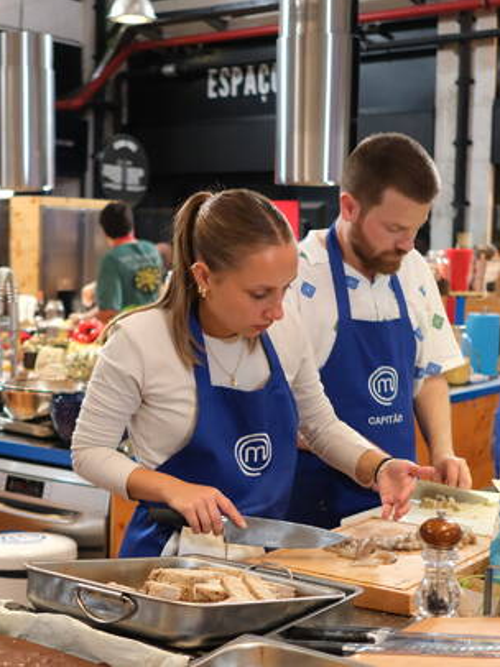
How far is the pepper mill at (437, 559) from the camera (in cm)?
158.7
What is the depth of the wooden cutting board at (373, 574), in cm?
179.5
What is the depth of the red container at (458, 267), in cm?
811.7
